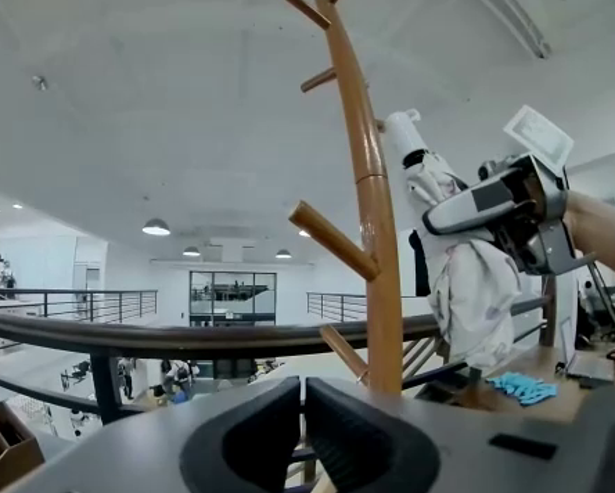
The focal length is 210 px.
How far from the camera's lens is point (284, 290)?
6.807m

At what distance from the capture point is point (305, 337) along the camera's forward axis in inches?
20.44

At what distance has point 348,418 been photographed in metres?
0.062

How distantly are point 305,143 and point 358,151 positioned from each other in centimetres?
344.7

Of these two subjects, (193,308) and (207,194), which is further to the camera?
(193,308)

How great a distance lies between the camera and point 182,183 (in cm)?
372.7

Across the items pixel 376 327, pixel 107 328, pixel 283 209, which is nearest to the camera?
pixel 376 327

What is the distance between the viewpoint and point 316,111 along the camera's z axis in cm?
275.3

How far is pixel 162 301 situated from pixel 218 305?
1826 millimetres

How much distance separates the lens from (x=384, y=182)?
204 mm

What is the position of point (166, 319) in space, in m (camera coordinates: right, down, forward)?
(-4.491, 2.221, 5.618)

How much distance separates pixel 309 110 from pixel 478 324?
325.1cm

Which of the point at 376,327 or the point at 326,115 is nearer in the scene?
the point at 376,327

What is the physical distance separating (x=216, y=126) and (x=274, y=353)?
3.323m

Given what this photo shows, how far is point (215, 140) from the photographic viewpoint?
118.50 inches

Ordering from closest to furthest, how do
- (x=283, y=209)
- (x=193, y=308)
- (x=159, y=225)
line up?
1. (x=159, y=225)
2. (x=283, y=209)
3. (x=193, y=308)

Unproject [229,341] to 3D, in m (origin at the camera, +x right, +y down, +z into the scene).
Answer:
(-0.195, 0.234, 0.466)

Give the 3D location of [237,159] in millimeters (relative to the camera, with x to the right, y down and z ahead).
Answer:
(-1197, -1531, 3474)

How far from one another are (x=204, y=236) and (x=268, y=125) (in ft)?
13.006

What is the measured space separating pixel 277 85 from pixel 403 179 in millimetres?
2951

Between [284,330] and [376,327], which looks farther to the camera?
[284,330]

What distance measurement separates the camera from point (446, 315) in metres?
0.161

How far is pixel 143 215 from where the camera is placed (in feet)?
13.856
